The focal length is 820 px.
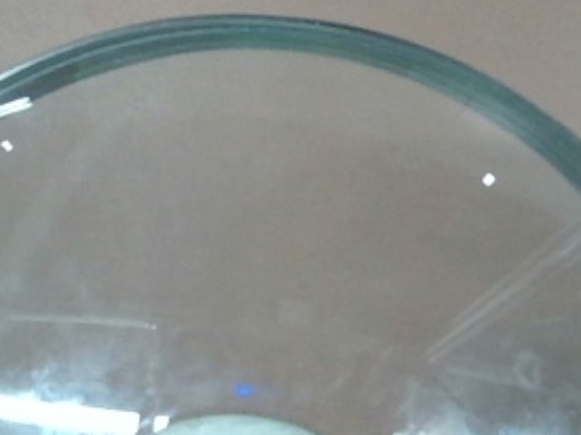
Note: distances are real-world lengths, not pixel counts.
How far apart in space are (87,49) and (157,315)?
9.0cm

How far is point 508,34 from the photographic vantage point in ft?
1.61

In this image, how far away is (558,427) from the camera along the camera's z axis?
0.782 ft

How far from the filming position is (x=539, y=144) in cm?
20.8

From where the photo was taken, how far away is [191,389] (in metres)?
0.25

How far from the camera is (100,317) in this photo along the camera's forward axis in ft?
0.81

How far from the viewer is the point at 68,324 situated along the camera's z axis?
24.2 cm

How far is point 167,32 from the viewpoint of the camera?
0.20 m

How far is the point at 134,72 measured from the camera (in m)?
0.21

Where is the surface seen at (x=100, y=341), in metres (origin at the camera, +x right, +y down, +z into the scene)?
(-0.058, 0.038, 0.246)

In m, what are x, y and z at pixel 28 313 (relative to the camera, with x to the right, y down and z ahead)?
(-0.076, 0.028, 0.235)

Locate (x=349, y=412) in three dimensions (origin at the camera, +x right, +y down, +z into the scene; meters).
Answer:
(0.019, 0.062, 0.256)

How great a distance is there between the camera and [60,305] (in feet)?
0.79
